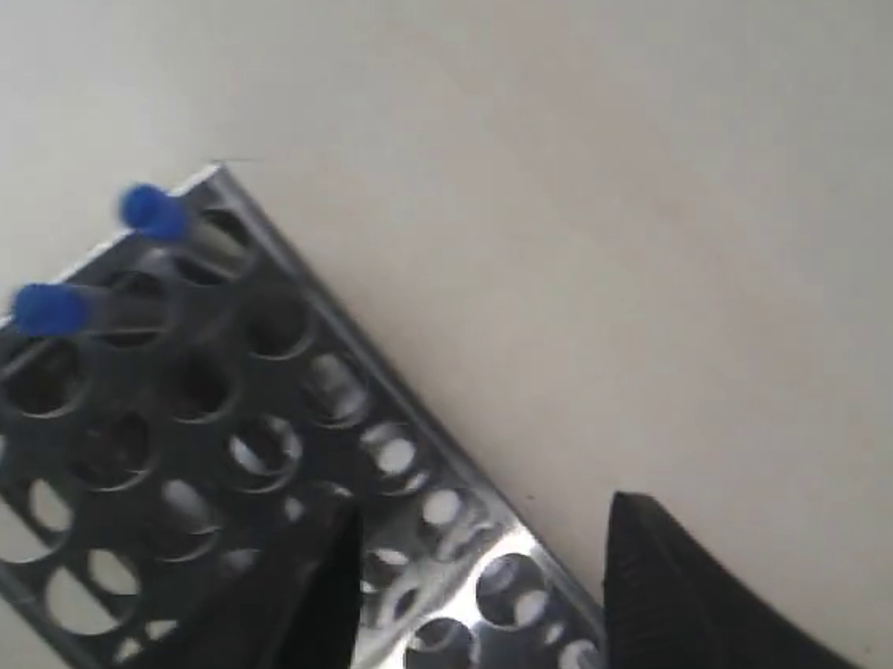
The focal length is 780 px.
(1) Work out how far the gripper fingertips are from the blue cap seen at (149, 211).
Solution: 0.113 meters
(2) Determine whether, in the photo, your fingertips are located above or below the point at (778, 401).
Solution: below
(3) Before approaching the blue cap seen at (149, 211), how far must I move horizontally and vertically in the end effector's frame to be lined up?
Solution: 0.075 meters left, 0.038 meters up
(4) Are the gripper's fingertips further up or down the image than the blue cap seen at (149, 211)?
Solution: down
